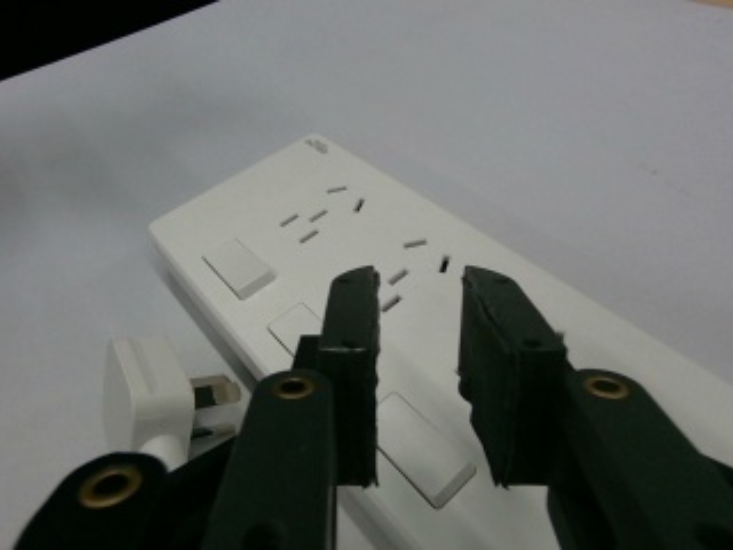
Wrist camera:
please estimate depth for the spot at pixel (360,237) 176 millimetres
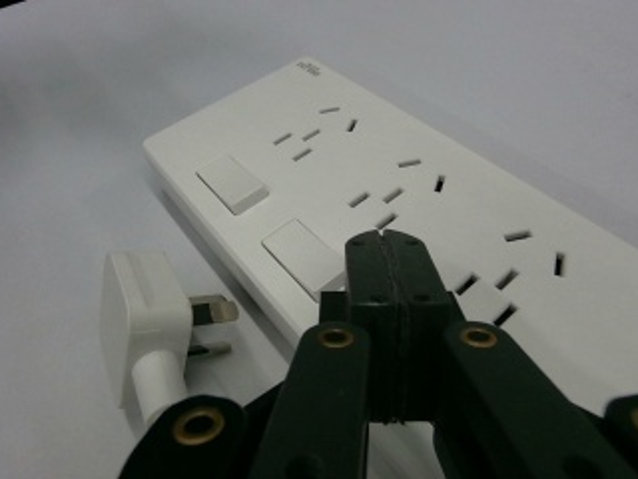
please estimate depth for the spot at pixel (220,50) 261 millimetres
